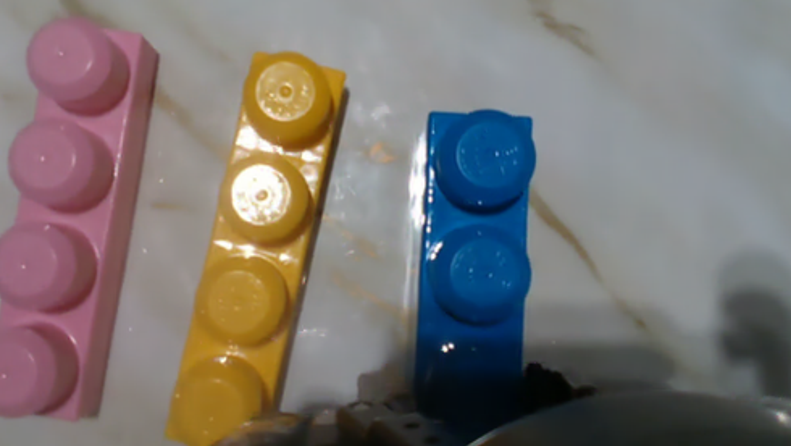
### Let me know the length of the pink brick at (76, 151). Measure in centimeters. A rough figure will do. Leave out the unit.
12

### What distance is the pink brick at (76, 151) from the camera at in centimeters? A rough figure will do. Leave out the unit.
22

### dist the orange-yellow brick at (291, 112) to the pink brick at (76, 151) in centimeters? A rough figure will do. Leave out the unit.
7

